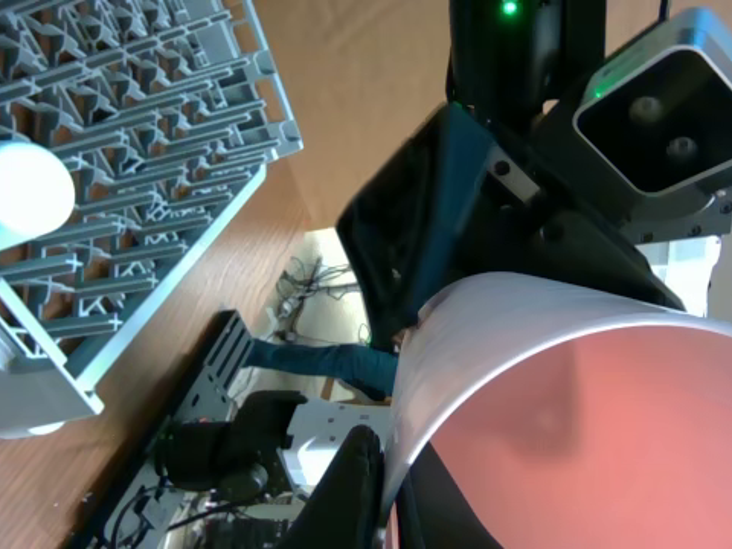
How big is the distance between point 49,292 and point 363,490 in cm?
41.6

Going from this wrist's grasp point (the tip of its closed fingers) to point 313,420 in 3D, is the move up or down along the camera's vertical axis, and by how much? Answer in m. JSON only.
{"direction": "down", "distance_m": 0.097}

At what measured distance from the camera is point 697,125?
146mm

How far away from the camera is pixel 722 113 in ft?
0.46

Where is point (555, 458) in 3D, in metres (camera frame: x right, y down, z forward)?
(0.053, 0.052, 0.137)

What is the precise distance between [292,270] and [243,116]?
207.7cm

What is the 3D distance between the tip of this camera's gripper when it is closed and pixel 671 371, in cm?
7.0

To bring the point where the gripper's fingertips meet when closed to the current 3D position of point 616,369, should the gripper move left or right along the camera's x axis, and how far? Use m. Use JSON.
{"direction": "right", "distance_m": 0.061}

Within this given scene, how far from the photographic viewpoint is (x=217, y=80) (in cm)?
65.5

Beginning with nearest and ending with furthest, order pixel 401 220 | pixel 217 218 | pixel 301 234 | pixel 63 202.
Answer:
pixel 401 220, pixel 63 202, pixel 217 218, pixel 301 234

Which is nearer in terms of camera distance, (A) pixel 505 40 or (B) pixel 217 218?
(A) pixel 505 40

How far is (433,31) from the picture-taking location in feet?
2.39

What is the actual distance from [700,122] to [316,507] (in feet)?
0.51

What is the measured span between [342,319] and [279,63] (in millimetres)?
2438

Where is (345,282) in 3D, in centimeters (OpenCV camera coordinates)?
(-12.4, 5.2, 304.6)

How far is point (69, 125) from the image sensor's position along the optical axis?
442mm

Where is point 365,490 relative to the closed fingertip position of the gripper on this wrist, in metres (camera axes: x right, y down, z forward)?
(-0.002, -0.004, -0.027)

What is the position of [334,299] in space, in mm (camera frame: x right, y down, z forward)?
(-193, 158, 3103)

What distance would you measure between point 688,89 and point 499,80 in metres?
0.09

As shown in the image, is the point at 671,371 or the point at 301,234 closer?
the point at 671,371

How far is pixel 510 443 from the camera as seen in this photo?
13.9cm

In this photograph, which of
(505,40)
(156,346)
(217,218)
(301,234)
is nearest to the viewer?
(505,40)

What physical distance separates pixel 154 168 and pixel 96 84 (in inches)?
3.66

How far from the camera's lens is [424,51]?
0.75 metres

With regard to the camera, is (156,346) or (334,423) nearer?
(334,423)

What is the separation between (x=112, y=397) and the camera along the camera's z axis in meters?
0.47

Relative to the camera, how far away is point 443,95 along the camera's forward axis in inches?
30.83
